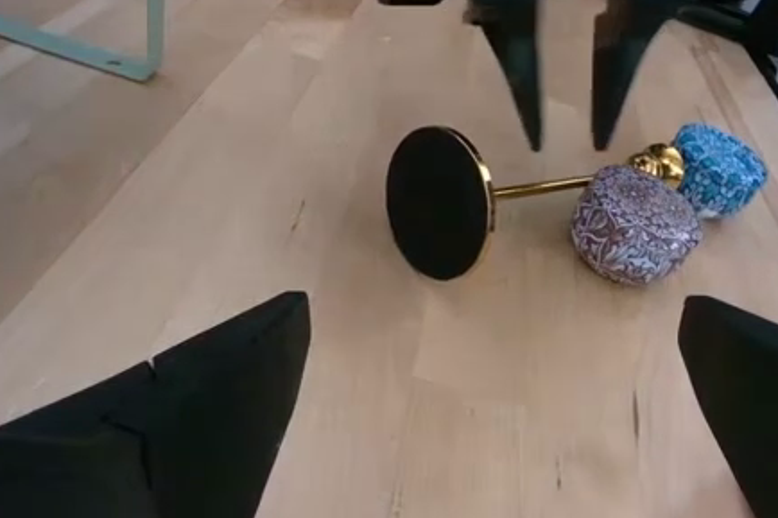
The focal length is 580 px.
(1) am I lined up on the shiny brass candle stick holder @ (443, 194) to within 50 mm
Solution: yes
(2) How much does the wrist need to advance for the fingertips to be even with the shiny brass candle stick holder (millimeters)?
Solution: approx. 137 mm
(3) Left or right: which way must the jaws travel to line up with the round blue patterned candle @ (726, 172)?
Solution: right
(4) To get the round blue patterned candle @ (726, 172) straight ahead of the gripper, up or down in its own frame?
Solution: down
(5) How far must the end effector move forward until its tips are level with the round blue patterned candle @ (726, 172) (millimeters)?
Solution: approx. 256 mm
